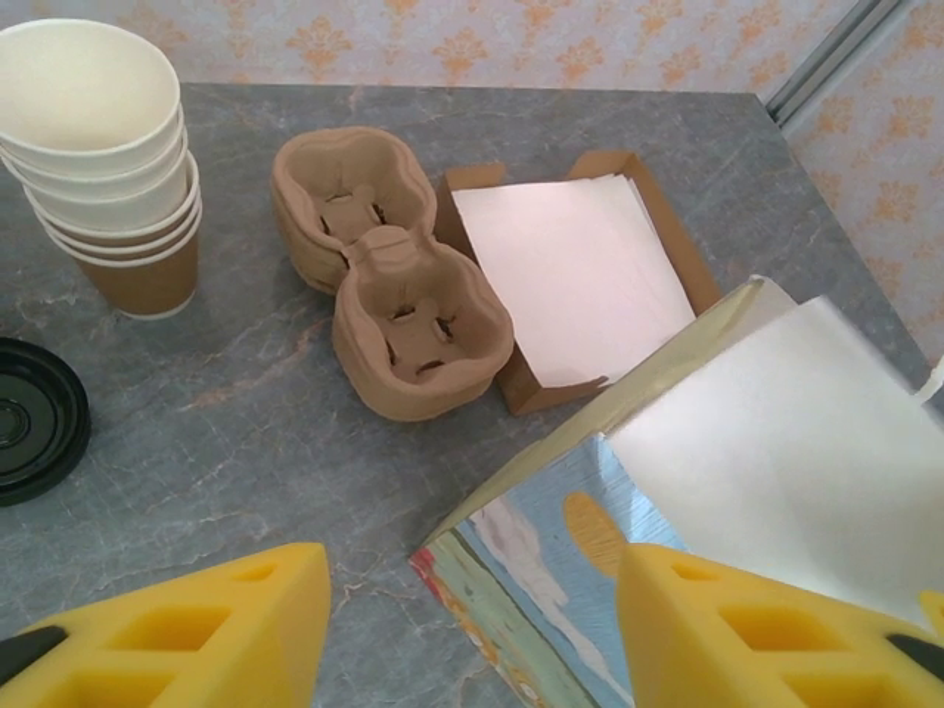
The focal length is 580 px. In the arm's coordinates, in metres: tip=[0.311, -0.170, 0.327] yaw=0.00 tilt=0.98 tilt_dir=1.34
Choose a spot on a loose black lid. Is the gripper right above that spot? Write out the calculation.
Loose black lid: pixel (30, 421)
Where the gripper would land: (319, 638)
Error right in the picture ≈ -0.181 m
Error up in the picture ≈ 0.110 m
Picture right, in the arm's axes = (cos(yaw), sin(yaw)) = (cos(0.00), sin(0.00)) = (1.000, 0.000)
Picture up, in the arm's axes = (-sin(yaw), cos(yaw)) = (0.000, 1.000)
Move = error right × picture right + error up × picture up = -0.181 × (1.000, 0.000) + 0.110 × (0.000, 1.000) = (-0.181, 0.110) m
Goal = tip + move = (0.311, -0.170) + (-0.181, 0.110) = (0.130, -0.060) m
Length of the move = √((-0.181)² + 0.110²) = 0.212 m
Lined up (within 0.02 m)? 0.212 ≥ 0.02, so no
